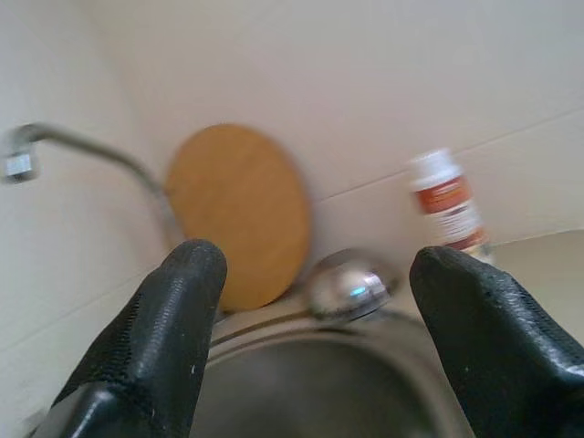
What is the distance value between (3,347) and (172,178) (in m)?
0.32

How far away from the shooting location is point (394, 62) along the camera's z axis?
0.43 meters

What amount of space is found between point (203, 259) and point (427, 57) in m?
0.41

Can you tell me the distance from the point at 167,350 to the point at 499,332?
58 mm

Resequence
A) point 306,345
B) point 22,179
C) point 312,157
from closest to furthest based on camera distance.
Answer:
point 22,179, point 306,345, point 312,157

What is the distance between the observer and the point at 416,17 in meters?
0.41

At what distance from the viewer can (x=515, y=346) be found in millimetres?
63

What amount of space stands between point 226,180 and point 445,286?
511 mm

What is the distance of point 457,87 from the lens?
16.21 inches

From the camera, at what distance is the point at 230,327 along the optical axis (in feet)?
1.80

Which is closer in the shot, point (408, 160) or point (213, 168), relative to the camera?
point (408, 160)

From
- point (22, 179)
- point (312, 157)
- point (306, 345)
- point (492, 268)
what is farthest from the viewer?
point (312, 157)

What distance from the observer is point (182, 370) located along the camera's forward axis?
0.219 feet

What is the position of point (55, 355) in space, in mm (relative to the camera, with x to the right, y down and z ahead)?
(-310, 177, 476)

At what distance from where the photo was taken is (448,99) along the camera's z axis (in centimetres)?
42.0

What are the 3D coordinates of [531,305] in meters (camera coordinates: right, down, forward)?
(0.042, 0.016, 0.067)

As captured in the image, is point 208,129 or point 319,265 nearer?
point 319,265

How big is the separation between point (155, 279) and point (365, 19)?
0.45 m

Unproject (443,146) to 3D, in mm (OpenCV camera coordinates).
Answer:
(173, -84, 436)

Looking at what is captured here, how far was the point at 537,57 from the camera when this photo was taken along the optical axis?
1.220ft

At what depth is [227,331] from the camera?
538 millimetres

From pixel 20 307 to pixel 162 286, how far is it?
20.10 inches

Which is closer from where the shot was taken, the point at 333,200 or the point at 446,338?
the point at 446,338
